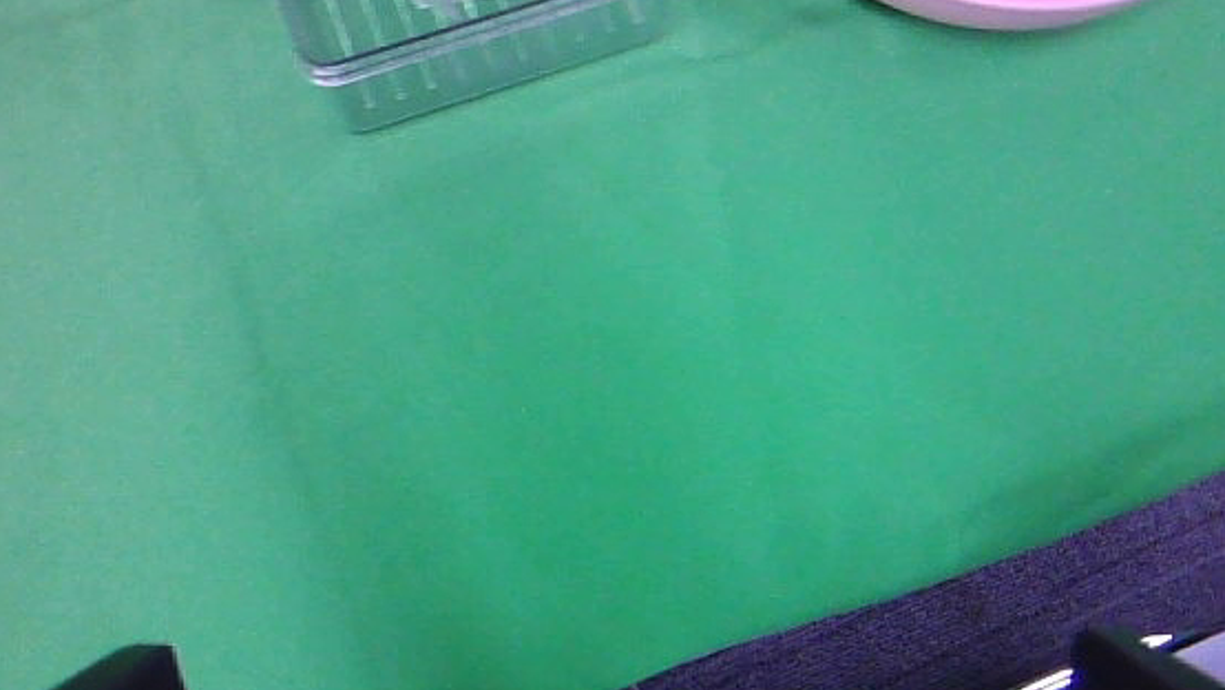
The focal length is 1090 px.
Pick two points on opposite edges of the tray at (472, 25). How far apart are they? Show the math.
Physical span ≈ 12.3 cm
Edge pixels: (290, 37), (648, 37)
Apparent span = 648 - 290 = 358 px
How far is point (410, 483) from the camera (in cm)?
35.3
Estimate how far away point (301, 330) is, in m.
0.361
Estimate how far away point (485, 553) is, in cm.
34.9
